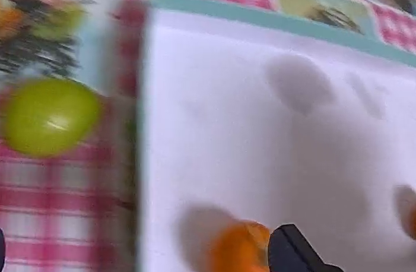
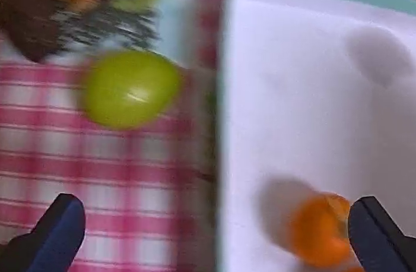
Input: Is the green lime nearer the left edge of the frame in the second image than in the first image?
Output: No.
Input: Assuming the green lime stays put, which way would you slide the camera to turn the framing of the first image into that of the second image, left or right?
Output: Left.
